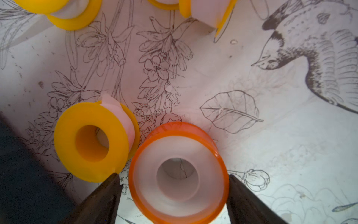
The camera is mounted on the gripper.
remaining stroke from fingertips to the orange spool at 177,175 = 13 millimeters.
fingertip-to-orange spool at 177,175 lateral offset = Right by 4 millimeters.
